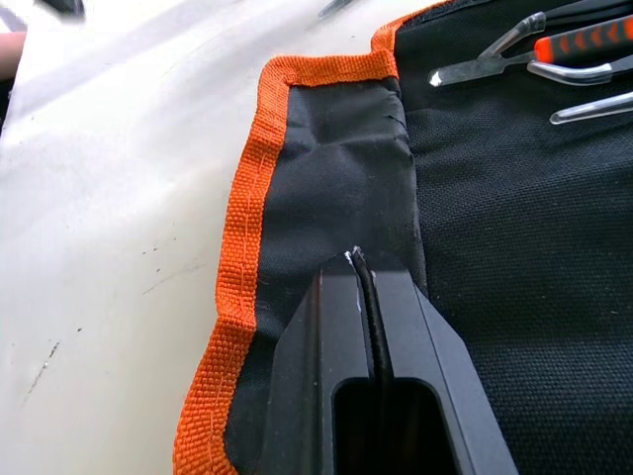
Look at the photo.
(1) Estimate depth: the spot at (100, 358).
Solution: 11.8 centimetres
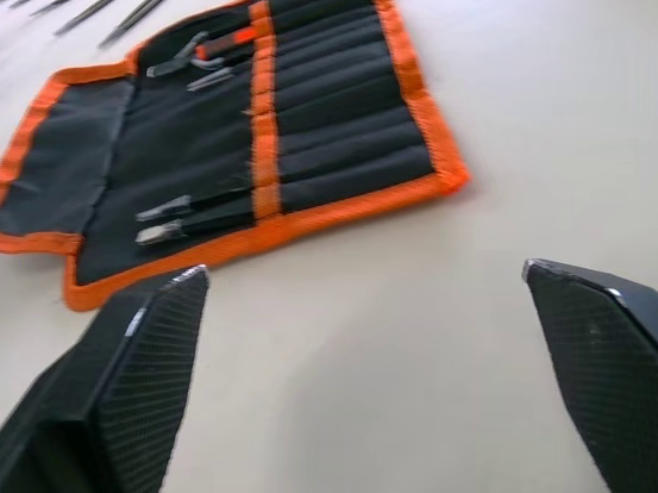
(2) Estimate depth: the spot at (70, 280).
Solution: 18.0 centimetres
